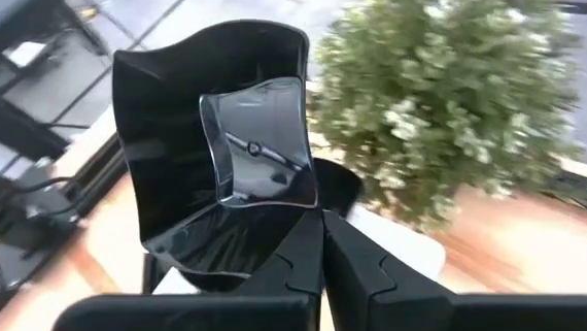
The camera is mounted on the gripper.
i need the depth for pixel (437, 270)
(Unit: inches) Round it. 7in.
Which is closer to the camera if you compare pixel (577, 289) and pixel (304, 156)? Pixel (304, 156).
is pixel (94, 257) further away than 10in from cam Yes.
